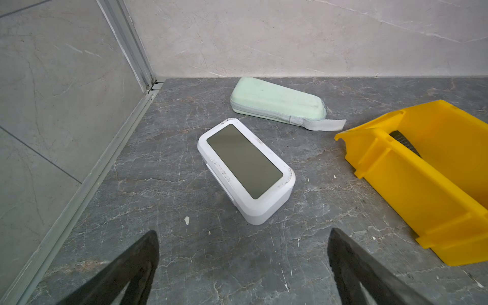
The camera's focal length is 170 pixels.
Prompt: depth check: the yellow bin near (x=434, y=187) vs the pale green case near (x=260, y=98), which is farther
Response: the pale green case

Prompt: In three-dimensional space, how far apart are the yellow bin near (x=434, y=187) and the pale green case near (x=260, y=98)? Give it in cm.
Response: around 24.3 cm

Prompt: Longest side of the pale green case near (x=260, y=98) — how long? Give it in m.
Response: around 0.172 m

